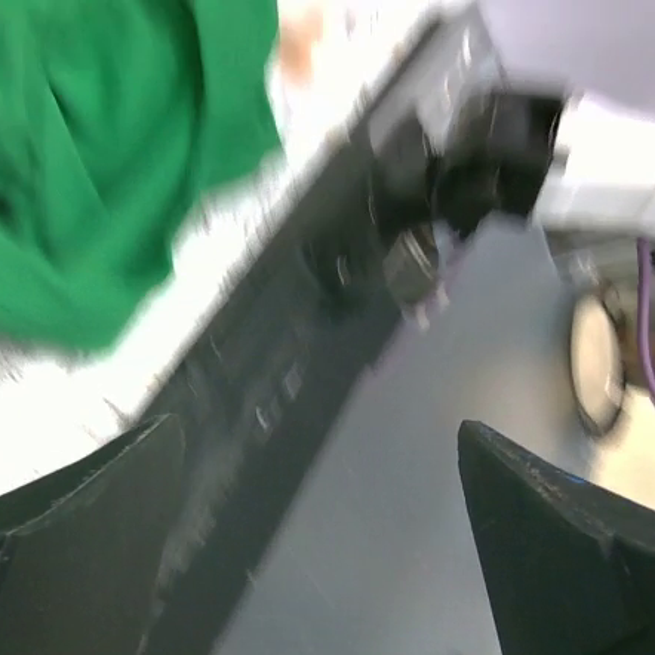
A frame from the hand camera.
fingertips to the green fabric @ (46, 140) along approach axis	0.148 m
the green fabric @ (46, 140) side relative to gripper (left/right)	left
